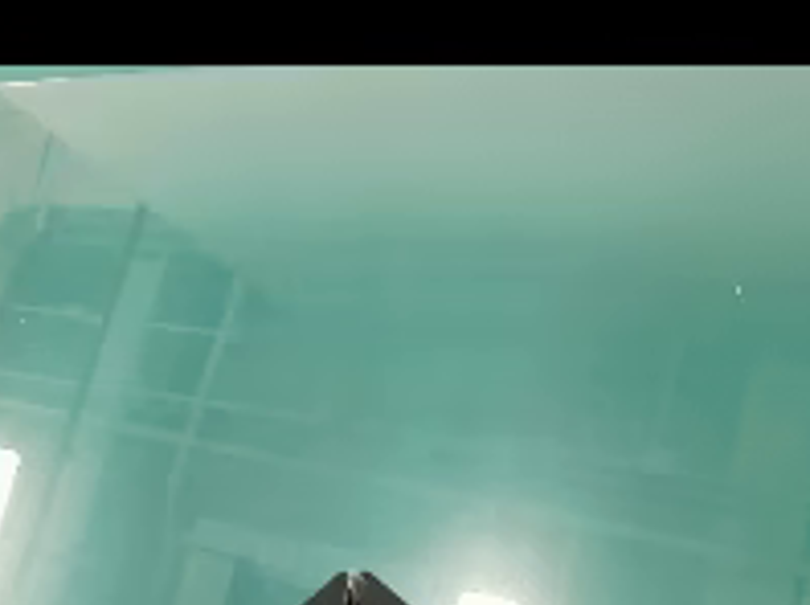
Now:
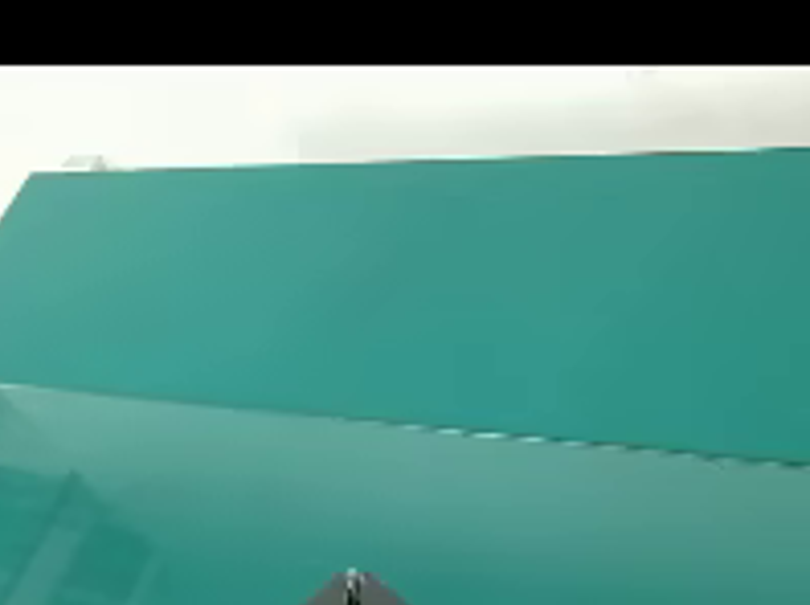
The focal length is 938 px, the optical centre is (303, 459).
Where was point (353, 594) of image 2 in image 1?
on the gripper
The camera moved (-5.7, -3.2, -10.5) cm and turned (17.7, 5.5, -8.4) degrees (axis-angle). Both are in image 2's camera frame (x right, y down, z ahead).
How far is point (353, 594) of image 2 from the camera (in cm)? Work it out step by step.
In image 1: it moves with the camera, so can't triangulate
Estimated depth ≈ 16.1 cm
